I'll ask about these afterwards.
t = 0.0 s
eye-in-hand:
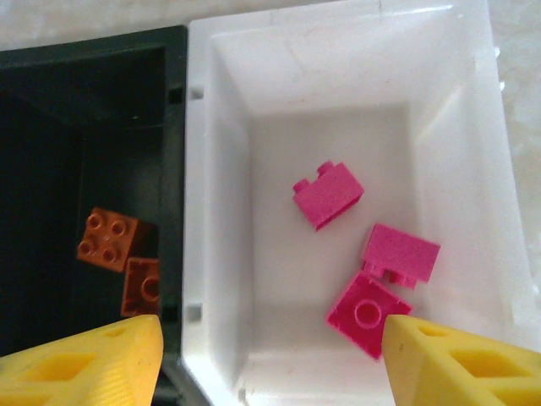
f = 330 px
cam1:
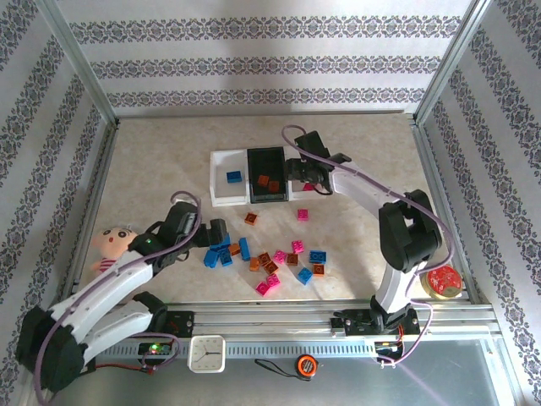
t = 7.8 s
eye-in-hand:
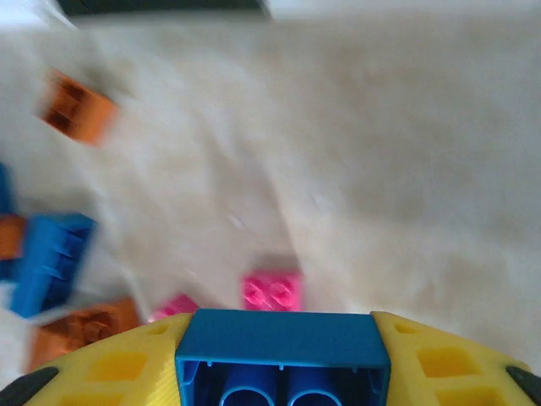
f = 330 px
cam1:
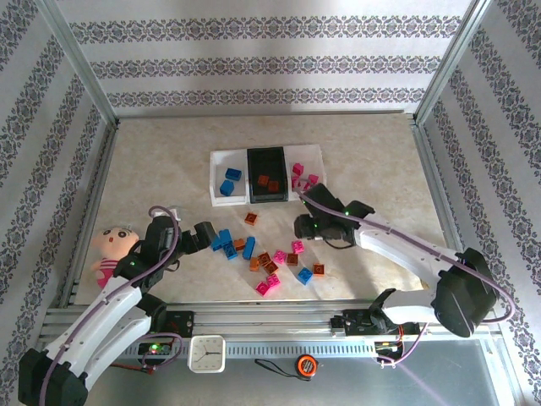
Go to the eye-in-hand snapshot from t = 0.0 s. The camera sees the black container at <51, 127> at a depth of 20.5 cm.
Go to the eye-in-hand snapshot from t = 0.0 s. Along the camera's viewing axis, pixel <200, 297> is 12.4 cm out.
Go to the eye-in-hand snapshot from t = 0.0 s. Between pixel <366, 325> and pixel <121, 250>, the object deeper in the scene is pixel <121, 250>.
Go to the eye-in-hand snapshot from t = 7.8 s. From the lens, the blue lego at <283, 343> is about 7.2 cm away.
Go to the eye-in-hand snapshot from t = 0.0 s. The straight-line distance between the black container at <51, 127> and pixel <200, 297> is 16.0 cm.
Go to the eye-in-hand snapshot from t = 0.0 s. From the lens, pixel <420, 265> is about 15.6 cm away.
